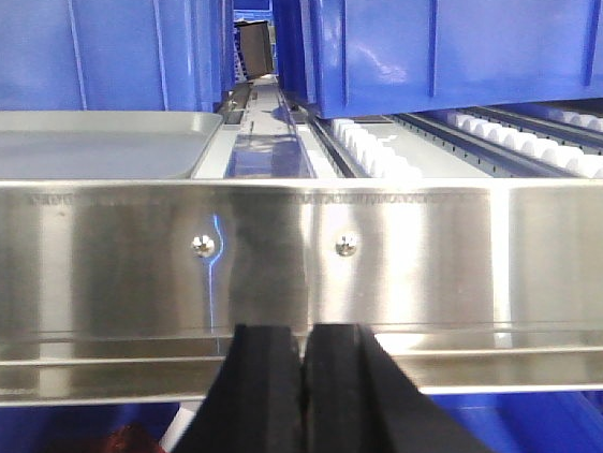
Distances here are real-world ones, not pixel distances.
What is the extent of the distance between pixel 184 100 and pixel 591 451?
672 millimetres

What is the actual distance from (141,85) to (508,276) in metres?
0.346

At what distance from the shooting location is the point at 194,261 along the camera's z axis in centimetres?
21.7

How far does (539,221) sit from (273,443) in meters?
0.182

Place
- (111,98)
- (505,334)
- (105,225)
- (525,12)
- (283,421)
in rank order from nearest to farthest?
(283,421) < (105,225) < (505,334) < (111,98) < (525,12)

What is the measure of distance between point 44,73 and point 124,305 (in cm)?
30.3

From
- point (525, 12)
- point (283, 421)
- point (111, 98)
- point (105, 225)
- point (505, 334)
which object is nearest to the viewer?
point (283, 421)

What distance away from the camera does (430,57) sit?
59.5 cm

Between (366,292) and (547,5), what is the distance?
521 mm

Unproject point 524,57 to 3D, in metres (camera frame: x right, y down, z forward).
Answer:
(0.255, -0.194, 0.610)

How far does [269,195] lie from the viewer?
209 mm

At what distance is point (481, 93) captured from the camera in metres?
0.618

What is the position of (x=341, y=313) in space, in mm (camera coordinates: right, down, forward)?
(17, 37, 226)

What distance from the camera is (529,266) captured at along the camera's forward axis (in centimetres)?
22.7

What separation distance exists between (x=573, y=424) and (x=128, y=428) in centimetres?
64.7

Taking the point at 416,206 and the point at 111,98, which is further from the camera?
the point at 111,98

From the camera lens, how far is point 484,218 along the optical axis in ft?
0.717

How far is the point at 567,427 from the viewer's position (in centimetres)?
75.1

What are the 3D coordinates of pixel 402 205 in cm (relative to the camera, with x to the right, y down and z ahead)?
(4.1, -0.8, 21.4)

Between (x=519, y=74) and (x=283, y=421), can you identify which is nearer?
(x=283, y=421)

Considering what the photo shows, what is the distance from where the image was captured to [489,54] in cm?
60.3

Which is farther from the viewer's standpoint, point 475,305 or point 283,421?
point 475,305

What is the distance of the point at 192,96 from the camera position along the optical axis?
0.459m
